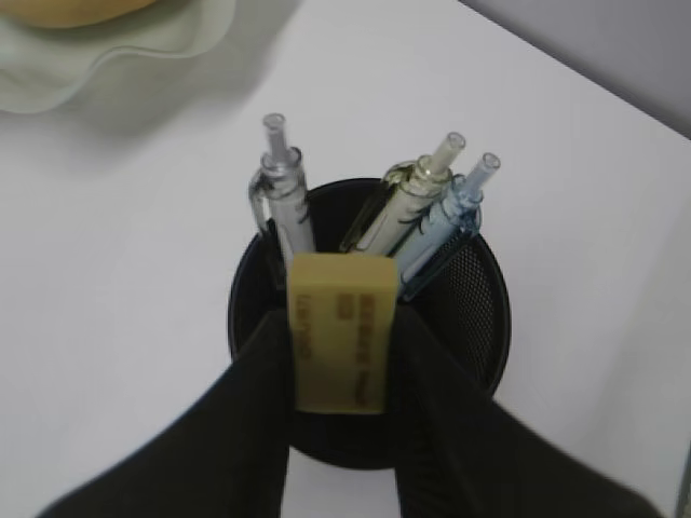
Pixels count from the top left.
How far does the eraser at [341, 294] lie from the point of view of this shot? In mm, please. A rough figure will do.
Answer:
about 104 millimetres
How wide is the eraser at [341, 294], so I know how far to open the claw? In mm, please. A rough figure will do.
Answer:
about 20 millimetres
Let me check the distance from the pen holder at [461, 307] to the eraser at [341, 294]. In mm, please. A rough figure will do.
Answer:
about 91 millimetres
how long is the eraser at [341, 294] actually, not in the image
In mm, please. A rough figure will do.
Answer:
about 35 millimetres
